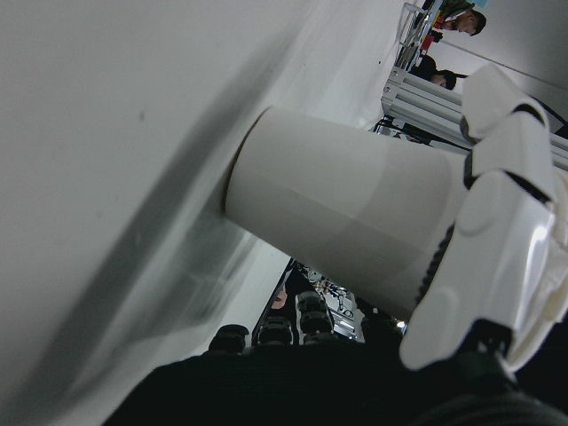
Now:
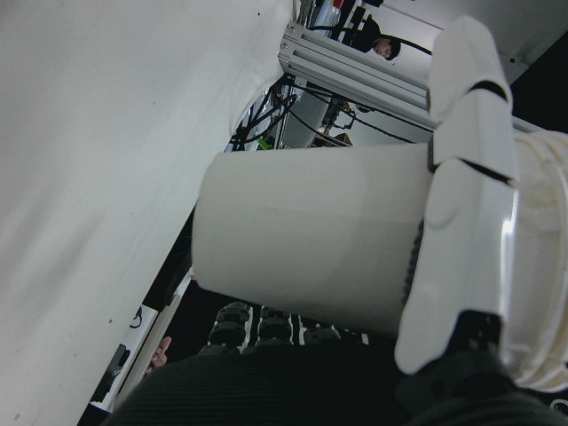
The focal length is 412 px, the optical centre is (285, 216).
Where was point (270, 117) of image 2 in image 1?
hidden
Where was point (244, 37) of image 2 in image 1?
[366, 85]
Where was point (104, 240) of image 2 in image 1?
[251, 276]
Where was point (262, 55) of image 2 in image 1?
[370, 99]
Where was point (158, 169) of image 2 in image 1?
hidden
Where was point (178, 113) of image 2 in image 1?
hidden
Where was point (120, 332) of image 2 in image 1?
hidden
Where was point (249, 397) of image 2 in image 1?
on the gripper
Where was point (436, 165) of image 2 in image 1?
on the gripper
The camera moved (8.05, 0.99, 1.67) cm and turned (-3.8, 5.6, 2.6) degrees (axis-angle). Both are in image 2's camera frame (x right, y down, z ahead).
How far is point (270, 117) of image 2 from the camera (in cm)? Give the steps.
In image 1: hidden, so can't triangulate
Depth ~ 76.6 cm
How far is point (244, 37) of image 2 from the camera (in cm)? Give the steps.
In image 1: (366, 85)
Lens distortion: small
With the camera's turn undone = (366, 85) rotated by (3.8, -5.6, -2.6) degrees = (320, 54)
Parallax in x = 320 - 244 = 76 px
Pixels from centre = 320 - 285 = 35 px
Depth = (focal length * move right - pixels from centre * move ahead) / parallax = (412 * 8.05 - 35 * 1.67) / 76 = (3316.6 - 58.45) / 76 = 3258.15 / 76 = 42.9 cm
